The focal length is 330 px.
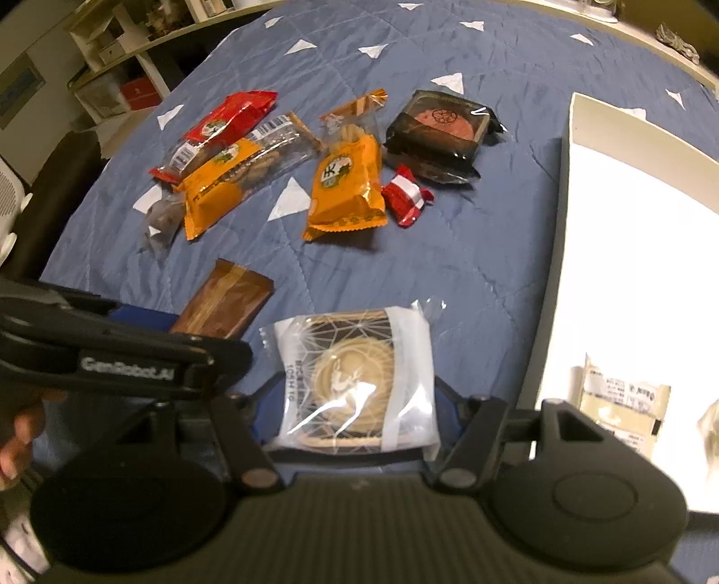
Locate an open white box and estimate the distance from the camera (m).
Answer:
[567, 225], 0.145 m

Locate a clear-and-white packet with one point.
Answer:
[355,378]

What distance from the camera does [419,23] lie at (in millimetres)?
309

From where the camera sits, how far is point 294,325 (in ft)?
0.480

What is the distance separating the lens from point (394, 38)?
0.301m

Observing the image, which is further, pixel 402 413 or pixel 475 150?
pixel 475 150

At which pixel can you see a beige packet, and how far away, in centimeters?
(625,404), 13.4 centimeters

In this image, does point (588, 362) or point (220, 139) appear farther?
point (220, 139)

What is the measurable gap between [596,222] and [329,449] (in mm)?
229

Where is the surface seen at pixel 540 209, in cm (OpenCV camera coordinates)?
(13.0, -6.9, 20.8)

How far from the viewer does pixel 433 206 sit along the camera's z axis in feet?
0.727

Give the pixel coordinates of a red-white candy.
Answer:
(407,196)

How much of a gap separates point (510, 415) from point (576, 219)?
0.597 ft

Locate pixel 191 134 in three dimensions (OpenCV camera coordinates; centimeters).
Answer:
(-15.5, -15.8, 25.1)

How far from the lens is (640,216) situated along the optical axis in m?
0.186

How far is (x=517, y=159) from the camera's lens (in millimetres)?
228

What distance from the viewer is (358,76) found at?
0.282m

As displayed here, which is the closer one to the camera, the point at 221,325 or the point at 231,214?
the point at 221,325

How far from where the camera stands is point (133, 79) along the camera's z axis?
2.685ft

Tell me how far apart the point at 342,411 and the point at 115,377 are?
0.083m

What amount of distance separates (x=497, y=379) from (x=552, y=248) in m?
0.097
